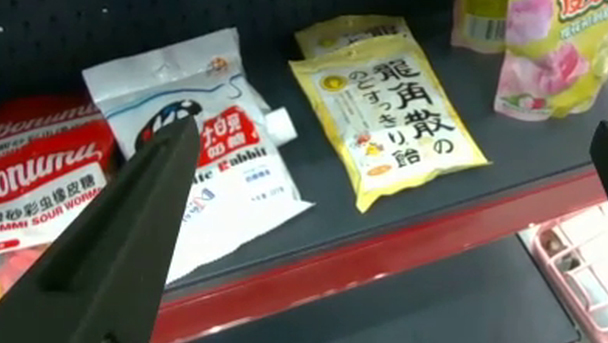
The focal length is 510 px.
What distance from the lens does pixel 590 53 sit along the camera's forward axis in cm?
45.4

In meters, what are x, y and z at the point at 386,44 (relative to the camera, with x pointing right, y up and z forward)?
(0.091, 0.139, 0.550)

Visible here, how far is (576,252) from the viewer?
0.830 m

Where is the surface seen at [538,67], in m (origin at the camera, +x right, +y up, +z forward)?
(0.220, 0.097, 0.457)

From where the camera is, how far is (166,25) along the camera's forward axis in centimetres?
55.9

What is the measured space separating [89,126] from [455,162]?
33.2cm

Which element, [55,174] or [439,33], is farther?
[439,33]

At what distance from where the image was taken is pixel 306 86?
1.699ft

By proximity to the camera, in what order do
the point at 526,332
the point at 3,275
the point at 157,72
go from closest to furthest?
the point at 3,275, the point at 157,72, the point at 526,332

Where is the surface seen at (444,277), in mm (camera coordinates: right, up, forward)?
(228, -172, 817)

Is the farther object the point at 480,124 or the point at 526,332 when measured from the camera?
the point at 526,332

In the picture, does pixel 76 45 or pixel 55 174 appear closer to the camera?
pixel 55 174

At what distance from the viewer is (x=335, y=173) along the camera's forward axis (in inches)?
18.56

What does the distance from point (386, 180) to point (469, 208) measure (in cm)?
7.9

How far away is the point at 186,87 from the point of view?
490 millimetres

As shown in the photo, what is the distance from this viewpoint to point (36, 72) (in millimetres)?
558

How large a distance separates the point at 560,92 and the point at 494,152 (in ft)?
0.294

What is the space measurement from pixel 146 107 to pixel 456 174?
0.289 m

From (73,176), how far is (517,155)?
15.39 inches

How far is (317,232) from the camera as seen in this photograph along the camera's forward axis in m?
0.434

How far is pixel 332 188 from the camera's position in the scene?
1.511 feet

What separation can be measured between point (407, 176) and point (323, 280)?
11.5cm

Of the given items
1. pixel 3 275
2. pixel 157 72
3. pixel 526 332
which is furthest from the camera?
pixel 526 332
